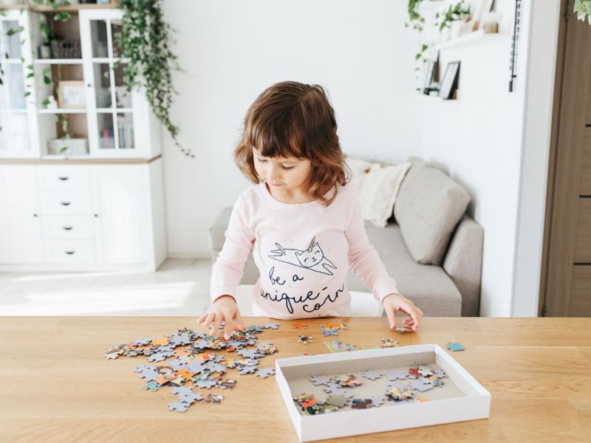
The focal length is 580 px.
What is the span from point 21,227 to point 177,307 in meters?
1.57

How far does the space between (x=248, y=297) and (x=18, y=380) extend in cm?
73

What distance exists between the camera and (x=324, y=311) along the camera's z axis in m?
1.48

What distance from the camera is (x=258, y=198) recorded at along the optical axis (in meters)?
1.52

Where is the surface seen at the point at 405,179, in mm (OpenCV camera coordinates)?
(711, -273, 3760)

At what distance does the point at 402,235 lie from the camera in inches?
139

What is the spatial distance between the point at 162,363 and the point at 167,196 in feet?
12.0

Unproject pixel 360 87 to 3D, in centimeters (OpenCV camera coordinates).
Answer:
(50, -104, 452)

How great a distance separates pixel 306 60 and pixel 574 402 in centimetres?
380

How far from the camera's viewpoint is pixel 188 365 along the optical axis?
44.1 inches

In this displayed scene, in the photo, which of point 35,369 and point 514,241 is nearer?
point 35,369

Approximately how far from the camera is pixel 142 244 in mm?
4363

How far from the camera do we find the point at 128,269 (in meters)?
4.39

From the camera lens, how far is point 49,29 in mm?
4328

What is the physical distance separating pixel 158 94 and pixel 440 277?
2.62 m

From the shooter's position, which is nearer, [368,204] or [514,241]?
[514,241]

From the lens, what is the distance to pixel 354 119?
4.57 meters

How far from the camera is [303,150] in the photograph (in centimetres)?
134

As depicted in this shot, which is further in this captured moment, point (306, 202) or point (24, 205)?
point (24, 205)

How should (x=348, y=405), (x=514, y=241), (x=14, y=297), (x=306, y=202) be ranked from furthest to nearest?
(x=14, y=297), (x=514, y=241), (x=306, y=202), (x=348, y=405)

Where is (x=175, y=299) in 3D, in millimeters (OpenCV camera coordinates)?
(-778, 505, 3787)

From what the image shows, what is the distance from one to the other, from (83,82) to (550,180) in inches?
131

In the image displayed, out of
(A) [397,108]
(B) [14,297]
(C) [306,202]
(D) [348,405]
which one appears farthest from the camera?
(A) [397,108]
